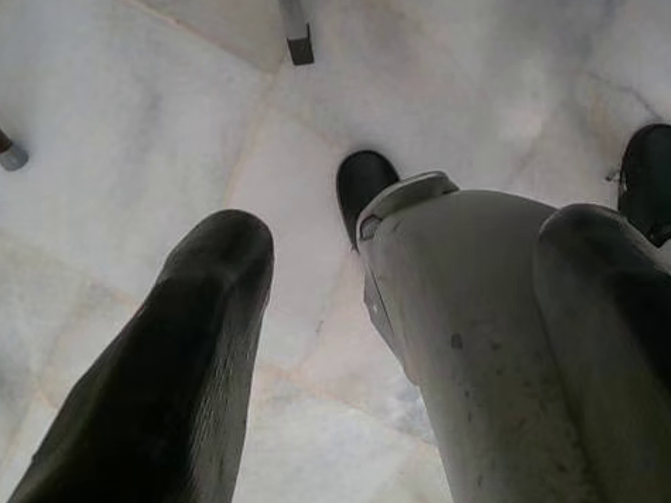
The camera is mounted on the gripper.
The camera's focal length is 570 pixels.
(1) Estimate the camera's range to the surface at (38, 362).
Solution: 63.8 centimetres
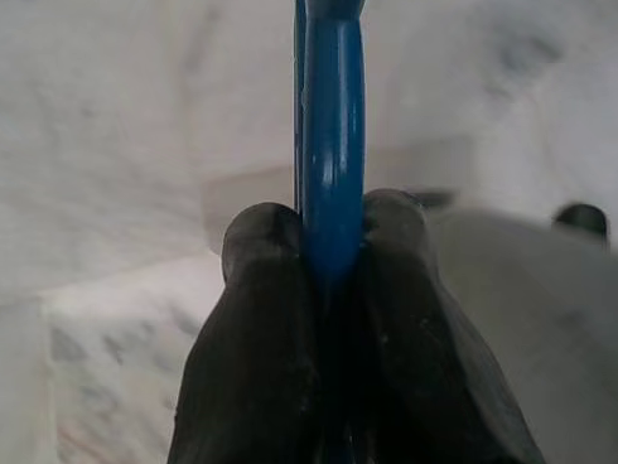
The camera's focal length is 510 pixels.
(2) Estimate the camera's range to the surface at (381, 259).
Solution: 7.6 centimetres
